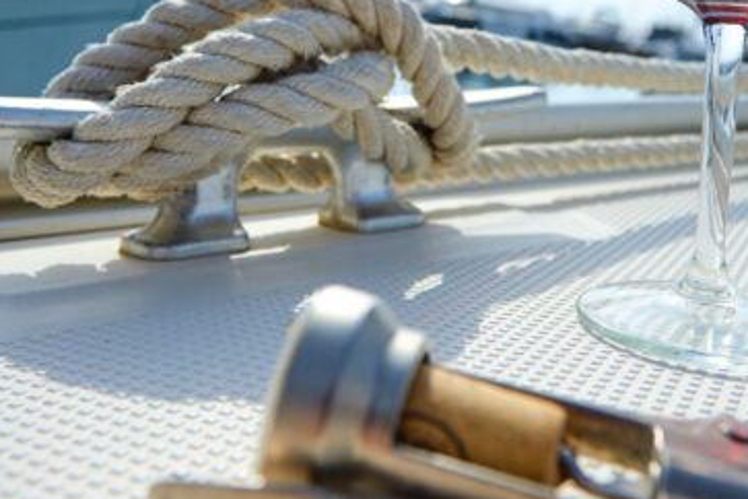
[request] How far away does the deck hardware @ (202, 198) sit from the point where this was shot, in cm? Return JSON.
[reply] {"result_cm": 39.3}
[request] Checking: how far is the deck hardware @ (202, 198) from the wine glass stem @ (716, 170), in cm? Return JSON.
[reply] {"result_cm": 16.7}
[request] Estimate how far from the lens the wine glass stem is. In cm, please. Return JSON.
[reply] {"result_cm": 33.0}
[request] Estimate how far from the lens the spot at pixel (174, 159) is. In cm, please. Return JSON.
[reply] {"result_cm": 37.3}
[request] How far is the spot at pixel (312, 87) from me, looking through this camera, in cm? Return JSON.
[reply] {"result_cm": 39.3}
